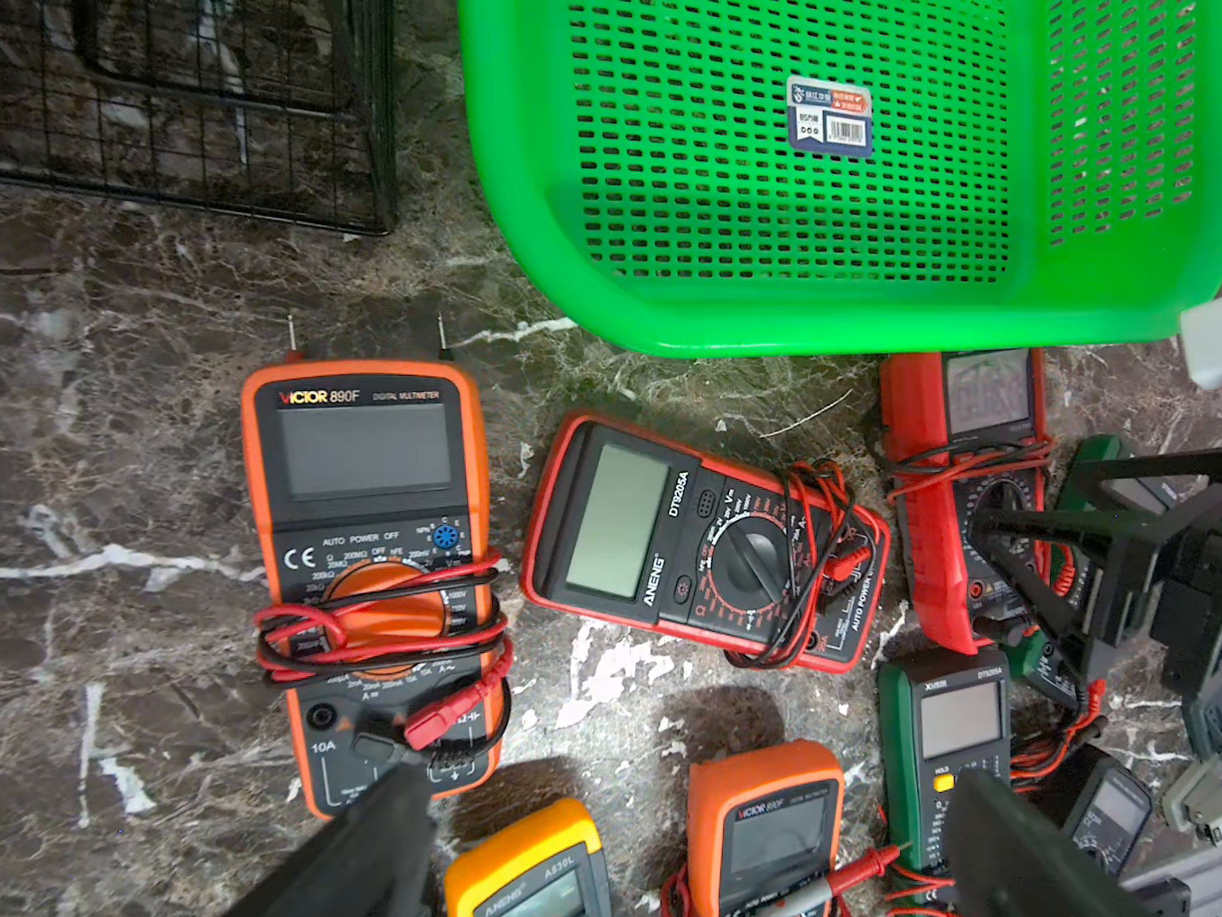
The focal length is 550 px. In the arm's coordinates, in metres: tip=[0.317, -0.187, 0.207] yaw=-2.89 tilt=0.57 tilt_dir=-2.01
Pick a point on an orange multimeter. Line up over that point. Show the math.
Orange multimeter: at (366, 453)
Going straight down, the gripper lands at: (553, 597)
Gap right in the picture ≈ -0.069 m
Gap up in the picture ≈ 0.058 m
Picture right, in the arm's axes = (cos(yaw), sin(yaw)) = (cos(-2.89), sin(-2.89)) = (-0.969, -0.249)
Picture up, in the arm's axes = (-sin(yaw), cos(yaw)) = (0.249, -0.969)
Move = gap right * picture right + gap up * picture up = -0.069 * (-0.969, -0.249) + 0.058 * (0.249, -0.969) = (0.081, -0.039) m
New position = tip + move = (0.317, -0.187) + (0.081, -0.039) = (0.398, -0.226) m
Length of the move = sqrt(0.081^2 + (-0.039)^2) = 0.090 m
Already lined up (within 0.02 m)? 0.090 >= 0.02, so no
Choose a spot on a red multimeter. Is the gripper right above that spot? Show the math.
Red multimeter: at (670, 541)
Going straight down, the gripper lands at: (553, 597)
Gap right in the picture ≈ 0.054 m
Gap up in the picture ≈ 0.020 m
Picture right, in the arm's axes = (cos(yaw), sin(yaw)) = (cos(-2.89), sin(-2.89)) = (-0.969, -0.249)
Picture up, in the arm's axes = (-sin(yaw), cos(yaw)) = (0.249, -0.969)
Move = gap right * picture right + gap up * picture up = 0.054 * (-0.969, -0.249) + 0.020 * (0.249, -0.969) = (-0.047, -0.033) m
New position = tip + move = (0.317, -0.187) + (-0.047, -0.033) = (0.270, -0.220) m
Length of the move = sqrt((-0.047)^2 + (-0.033)^2) = 0.057 m
Lined up (within 0.02 m)? 0.057 >= 0.02, so no
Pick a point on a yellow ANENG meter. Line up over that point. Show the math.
Yellow ANENG meter: at (529, 911)
Going straight down, the gripper lands at: (553, 597)
Gap right in the picture ≈ -0.011 m
Gap up in the picture ≈ -0.132 m
Picture right, in the arm's axes = (cos(yaw), sin(yaw)) = (cos(-2.89), sin(-2.89)) = (-0.969, -0.249)
Picture up, in the arm's axes = (-sin(yaw), cos(yaw)) = (0.249, -0.969)
Move = gap right * picture right + gap up * picture up = -0.011 * (-0.969, -0.249) + (-0.132) * (0.249, -0.969) = (-0.022, 0.131) m
New position = tip + move = (0.317, -0.187) + (-0.022, 0.131) = (0.295, -0.056) m
Length of the move = sqrt((-0.022)^2 + 0.131^2) = 0.133 m
Already lined up (within 0.02 m)? 0.133 >= 0.02, so no
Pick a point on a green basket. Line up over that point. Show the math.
Green basket: at (1034, 218)
Going straight down, the gripper lands at: (553, 597)
Gap right in the picture ≈ 0.299 m
Gap up in the picture ≈ 0.199 m
Picture right, in the arm's axes = (cos(yaw), sin(yaw)) = (cos(-2.89), sin(-2.89)) = (-0.969, -0.249)
Picture up, in the arm's axes = (-sin(yaw), cos(yaw)) = (0.249, -0.969)
Move = gap right * picture right + gap up * picture up = 0.299 * (-0.969, -0.249) + 0.199 * (0.249, -0.969) = (-0.240, -0.267) m
New position = tip + move = (0.317, -0.187) + (-0.240, -0.267) = (0.077, -0.454) m
Length of the move = sqrt((-0.240)^2 + (-0.267)^2) = 0.359 m
Already lined up (within 0.02 m)? 0.359 >= 0.02, so no
